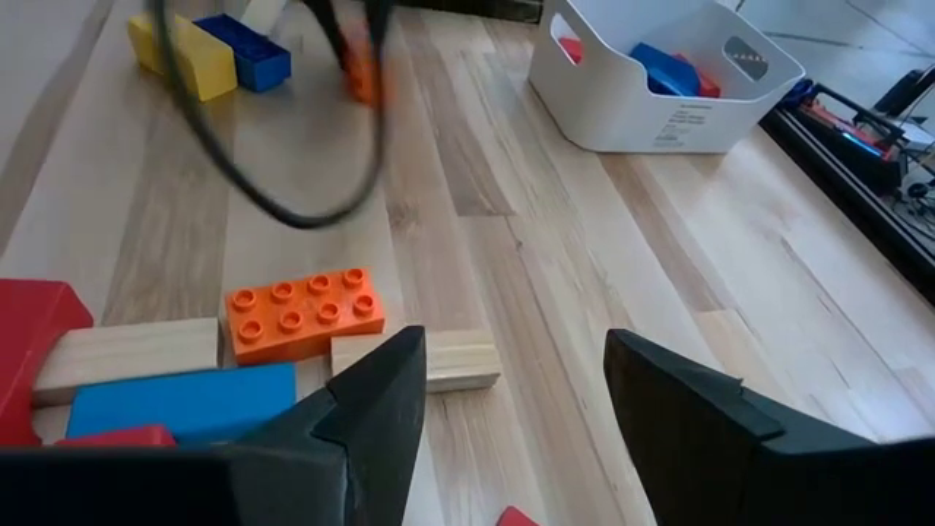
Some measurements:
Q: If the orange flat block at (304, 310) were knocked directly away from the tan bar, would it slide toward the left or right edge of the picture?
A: left
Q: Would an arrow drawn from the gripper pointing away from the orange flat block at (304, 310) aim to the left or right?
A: right
